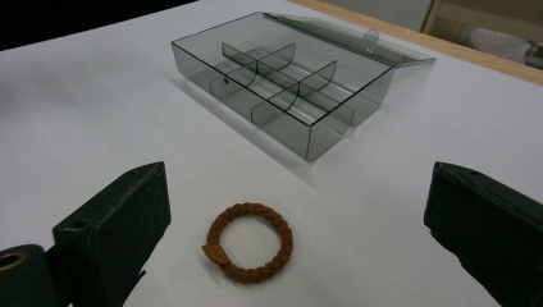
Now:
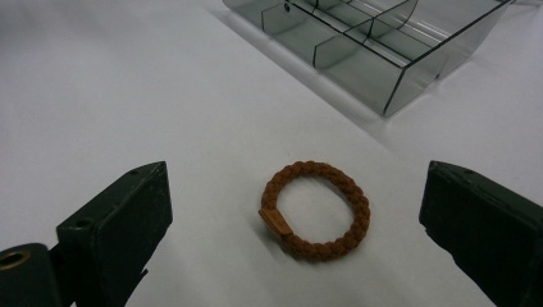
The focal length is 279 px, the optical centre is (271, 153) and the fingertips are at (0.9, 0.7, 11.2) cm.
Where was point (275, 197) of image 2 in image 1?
[218, 234]
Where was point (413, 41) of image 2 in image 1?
[328, 100]
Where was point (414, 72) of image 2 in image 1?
[331, 122]
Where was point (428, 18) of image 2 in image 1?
[348, 77]
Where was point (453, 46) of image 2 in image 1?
[358, 101]
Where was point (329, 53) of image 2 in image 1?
[262, 114]
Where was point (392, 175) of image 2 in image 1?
[314, 209]
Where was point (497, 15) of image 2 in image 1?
[388, 77]
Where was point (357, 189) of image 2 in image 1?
[283, 223]
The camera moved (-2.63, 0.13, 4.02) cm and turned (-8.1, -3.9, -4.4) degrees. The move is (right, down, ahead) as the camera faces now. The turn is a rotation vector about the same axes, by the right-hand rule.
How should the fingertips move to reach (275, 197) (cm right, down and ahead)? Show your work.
In image 1: (218, 234)
Lens distortion: small
Without the rotation = (218, 234) rotated by (8.1, 3.9, 4.4) degrees = (234, 189)
Shift in x = 234 - 275 = -41 px
Pixels from centre = 234 - 271 = -37 px
Depth = (focal length * move right - pixels from centre * move ahead) / shift = (279 * (-2.63) - (-37) * 4.02) / (-41) = (-733.77 - (-148.74)) / (-41) = -585.03 / (-41) = 14.3 cm
Right of the camera = (x - centre x) * depth / focal length = (275 - 271) * 14.3 / 279 = 0.2 cm
Down from the camera = (y - centre y) * depth / focal length = (197 - 153) * 14.3 / 279 = 2.3 cm
Offset = (right, down, depth) - fingertips = (0.2, 2.3, 14.3) - (0.9, 0.7, 11.2) = (-0.7, 1.6, 3.1) cm
If I closed now, would that point be between the fingertips? no
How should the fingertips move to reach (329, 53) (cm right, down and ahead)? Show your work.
In image 1: (262, 114)
Lens distortion: small
Without the rotation = (262, 114) rotated by (8.1, 3.9, 4.4) degrees = (286, 73)
Shift in x = 286 - 329 = -43 px
Pixels from centre = 286 - 271 = 15 px
Depth = (focal length * move right - pixels from centre * move ahead) / shift = (279 * (-2.63) - 15 * 4.02) / (-43) = (-733.77 - 60.3) / (-43) = -794.07 / (-43) = 18.5 cm
Right of the camera = (x - centre x) * depth / focal length = (329 - 271) * 18.5 / 279 = 3.8 cm
Down from the camera = (y - centre y) * depth / focal length = (53 - 153) * 18.5 / 279 = -6.6 cm
Offset = (right, down, depth) - fingertips = (3.8, -6.6, 18.5) - (0.9, 0.7, 11.2) = (2.9, -7.3, 7.3) cm
If I closed now, would that point be between the fingertips? no
